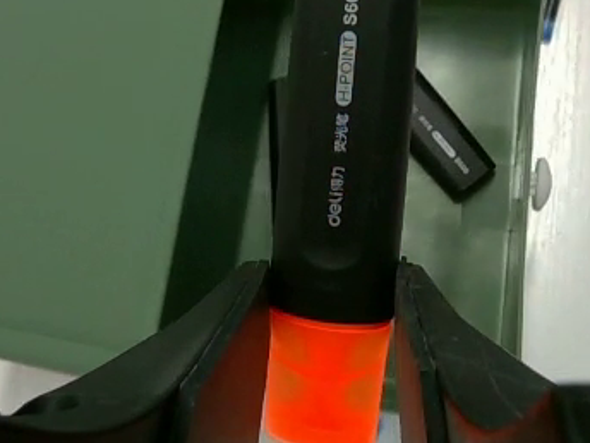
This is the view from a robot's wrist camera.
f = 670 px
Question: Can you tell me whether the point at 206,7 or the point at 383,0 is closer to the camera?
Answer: The point at 383,0

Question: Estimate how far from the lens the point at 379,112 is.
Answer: 5.3 in

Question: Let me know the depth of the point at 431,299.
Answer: 4.6 in

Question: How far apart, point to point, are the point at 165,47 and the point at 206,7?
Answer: 0.9 in

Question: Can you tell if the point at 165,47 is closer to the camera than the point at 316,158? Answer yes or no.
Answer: No

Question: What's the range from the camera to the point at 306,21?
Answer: 5.3 in

